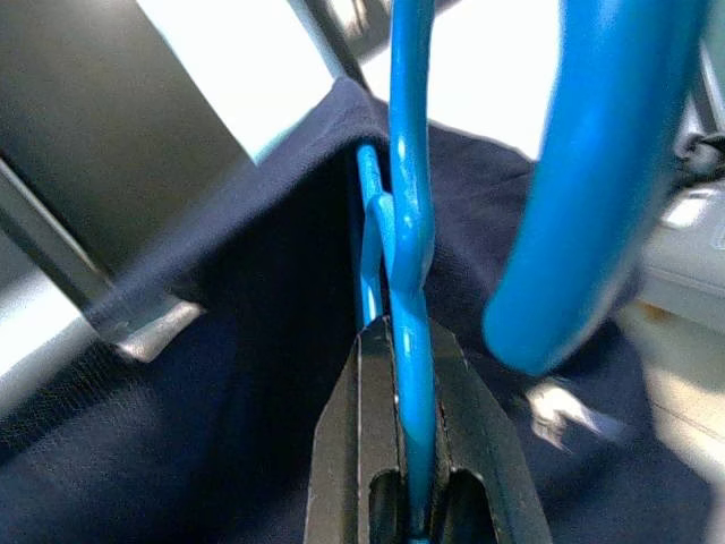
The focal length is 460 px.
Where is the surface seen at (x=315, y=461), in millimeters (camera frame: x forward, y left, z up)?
(67, 6, -29)

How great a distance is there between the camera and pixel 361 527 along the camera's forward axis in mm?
61

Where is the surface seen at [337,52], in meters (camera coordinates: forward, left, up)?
(1.032, 0.049, 0.486)

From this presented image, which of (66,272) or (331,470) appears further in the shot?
(66,272)

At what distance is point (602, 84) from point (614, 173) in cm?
1.6

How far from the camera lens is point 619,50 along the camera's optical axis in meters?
0.063

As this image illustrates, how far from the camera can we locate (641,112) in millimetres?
84

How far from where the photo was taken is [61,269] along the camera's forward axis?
966 mm

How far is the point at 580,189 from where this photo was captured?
0.261ft

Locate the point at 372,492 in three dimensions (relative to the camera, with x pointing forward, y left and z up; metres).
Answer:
(0.063, -0.002, -0.031)

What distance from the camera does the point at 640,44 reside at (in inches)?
2.48

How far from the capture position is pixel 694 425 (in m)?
0.886

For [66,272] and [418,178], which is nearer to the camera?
[418,178]

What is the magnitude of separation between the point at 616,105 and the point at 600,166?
0.052 feet

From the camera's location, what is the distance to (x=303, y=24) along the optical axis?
1.073 metres

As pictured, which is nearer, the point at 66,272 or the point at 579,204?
the point at 579,204

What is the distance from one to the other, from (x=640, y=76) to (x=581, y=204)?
0.072 ft

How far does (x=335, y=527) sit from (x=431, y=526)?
0.58 inches

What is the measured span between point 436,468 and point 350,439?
0.013 m

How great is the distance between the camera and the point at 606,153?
81 millimetres

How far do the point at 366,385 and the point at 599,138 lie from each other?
6.1cm
